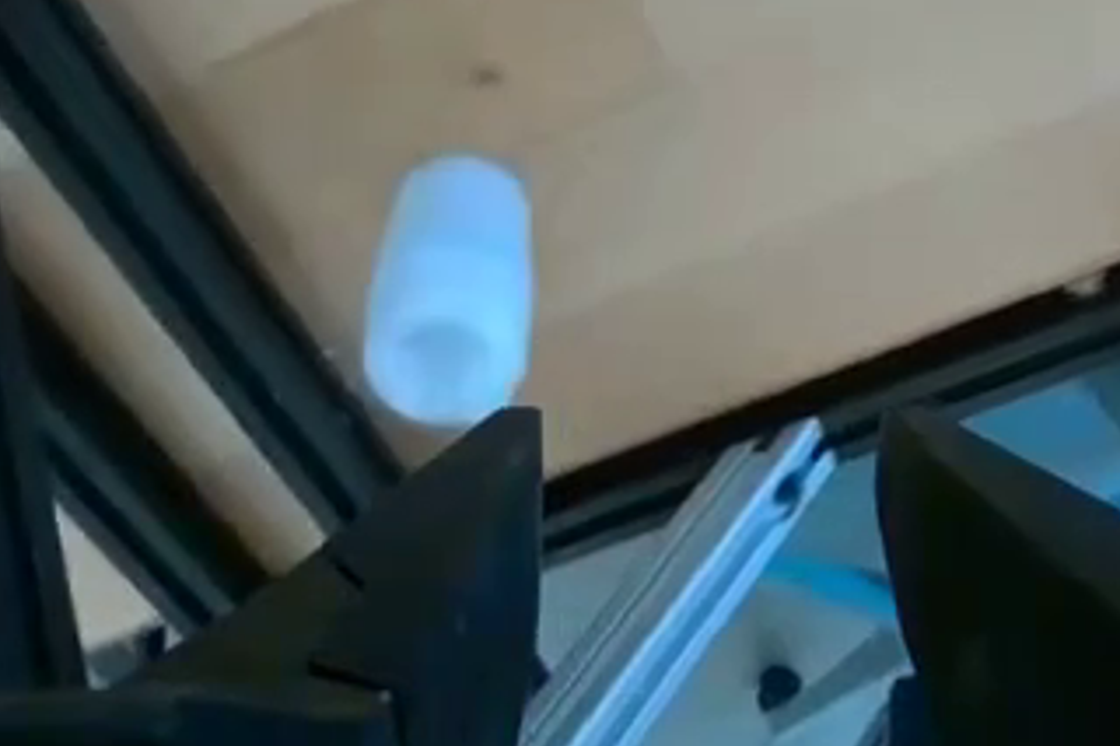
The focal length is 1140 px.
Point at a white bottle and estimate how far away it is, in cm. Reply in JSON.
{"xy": [453, 285], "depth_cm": 22.2}
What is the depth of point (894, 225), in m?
0.283
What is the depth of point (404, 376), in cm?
22.3
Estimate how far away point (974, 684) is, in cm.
7.8
